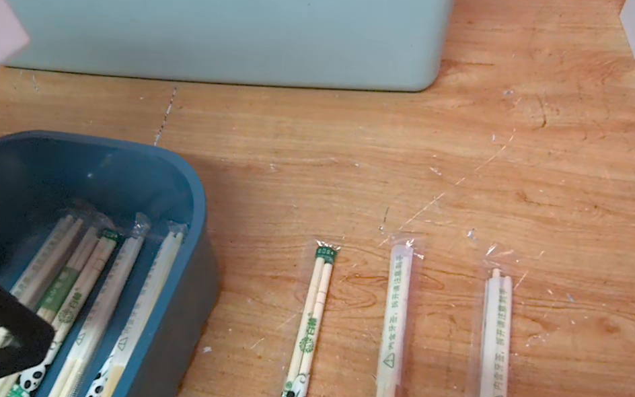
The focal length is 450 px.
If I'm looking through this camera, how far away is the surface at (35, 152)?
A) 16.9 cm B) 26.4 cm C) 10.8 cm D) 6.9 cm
B) 26.4 cm

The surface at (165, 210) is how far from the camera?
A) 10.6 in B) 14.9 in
A) 10.6 in

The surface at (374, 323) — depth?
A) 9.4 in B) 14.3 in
A) 9.4 in

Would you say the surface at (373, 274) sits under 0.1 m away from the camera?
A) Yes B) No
B) No

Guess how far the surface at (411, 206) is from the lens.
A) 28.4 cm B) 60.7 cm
A) 28.4 cm

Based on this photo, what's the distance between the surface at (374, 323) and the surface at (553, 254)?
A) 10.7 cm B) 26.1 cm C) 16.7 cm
A) 10.7 cm

